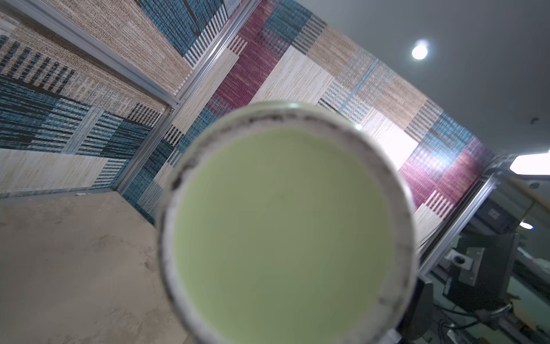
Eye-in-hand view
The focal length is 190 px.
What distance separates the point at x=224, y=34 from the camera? 28.0 inches
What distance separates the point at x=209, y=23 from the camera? 25.2 inches
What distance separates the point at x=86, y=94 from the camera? 18.4 inches
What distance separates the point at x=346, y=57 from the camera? 27.0 inches
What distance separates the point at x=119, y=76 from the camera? 19.9 inches
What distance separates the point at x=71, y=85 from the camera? 16.9 inches
